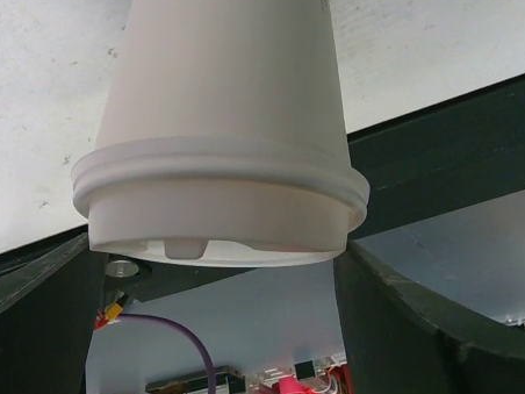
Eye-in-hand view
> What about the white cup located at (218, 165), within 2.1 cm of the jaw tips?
nope
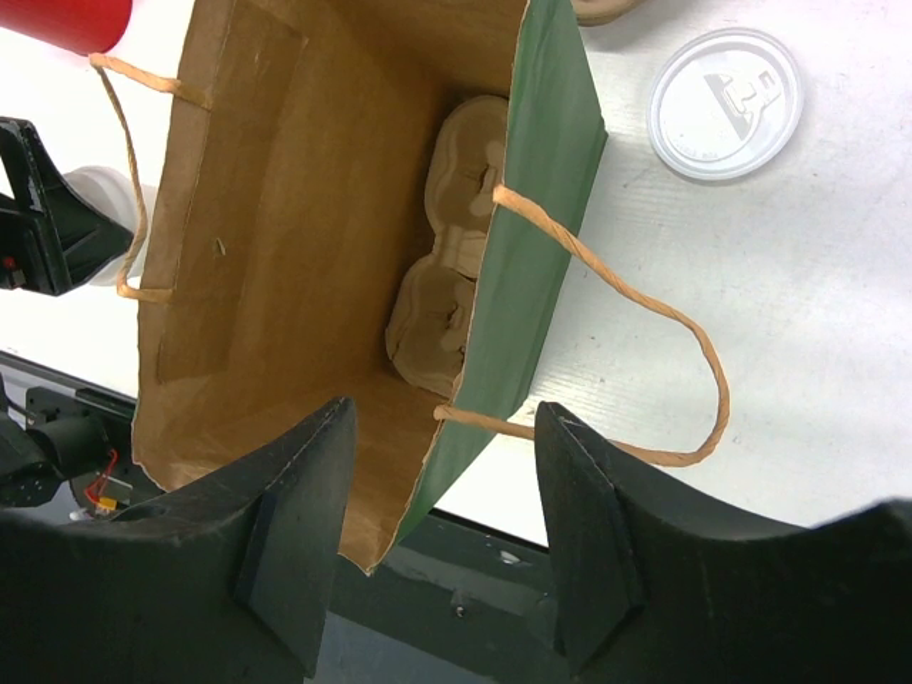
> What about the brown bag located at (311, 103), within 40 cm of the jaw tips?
yep
